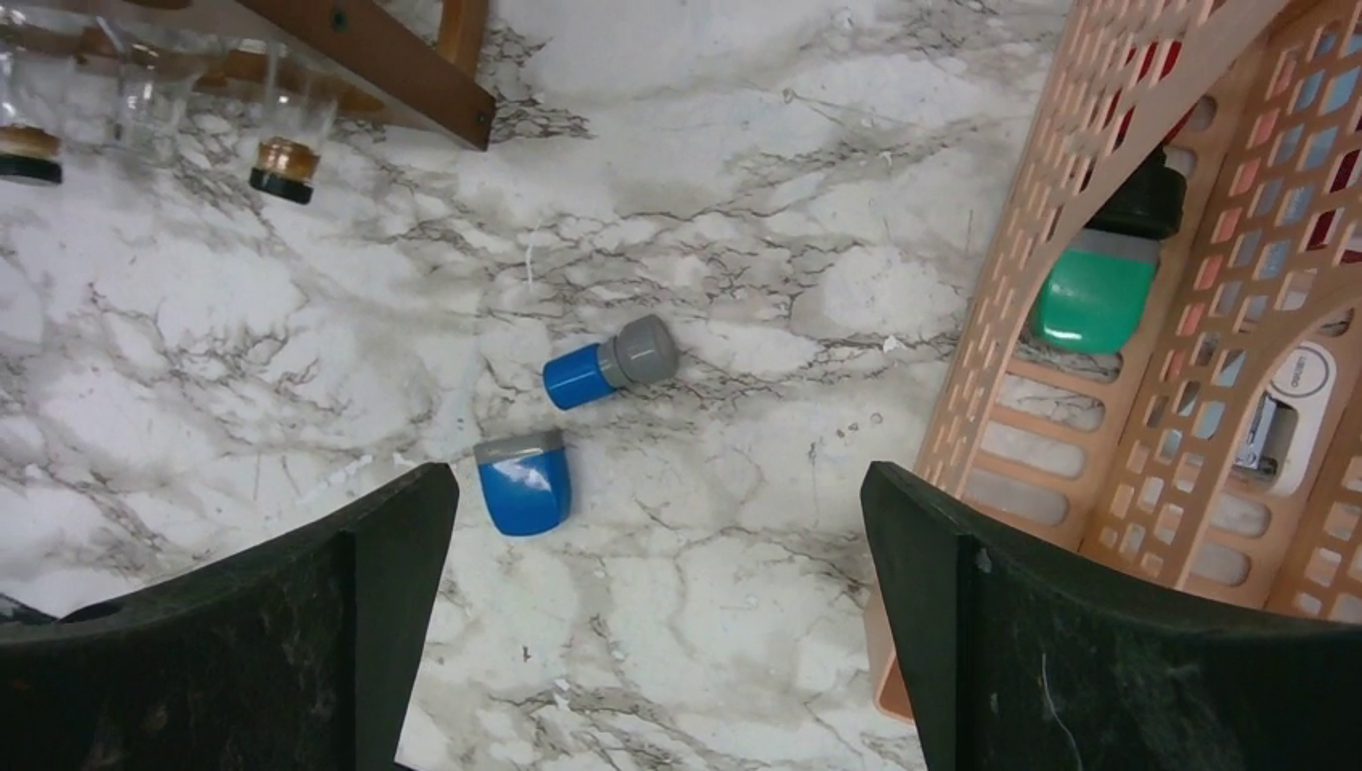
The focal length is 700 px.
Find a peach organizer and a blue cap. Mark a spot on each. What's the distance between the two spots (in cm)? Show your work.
Peach organizer: pixel (1104, 469), depth ~ 32.3 cm
Blue cap: pixel (522, 461), depth ~ 35.9 cm
Gap in the image plane ~ 27.9 cm
Depth gap = 35.9 - 32.3 = 3.6 cm
Distance = sqrt(gap in the image plane**2 + depth gap**2) = sqrt(27.9**2 + 3.6**2) = 28.1 cm
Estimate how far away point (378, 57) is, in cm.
28.4
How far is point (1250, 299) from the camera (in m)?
0.256
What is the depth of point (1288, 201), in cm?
25.3
